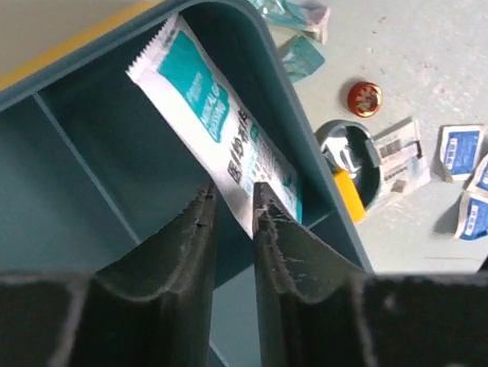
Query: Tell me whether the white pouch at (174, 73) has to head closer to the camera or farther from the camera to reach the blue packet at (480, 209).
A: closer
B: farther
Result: B
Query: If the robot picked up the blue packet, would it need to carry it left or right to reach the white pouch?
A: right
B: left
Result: B
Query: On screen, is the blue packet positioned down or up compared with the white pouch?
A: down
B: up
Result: A
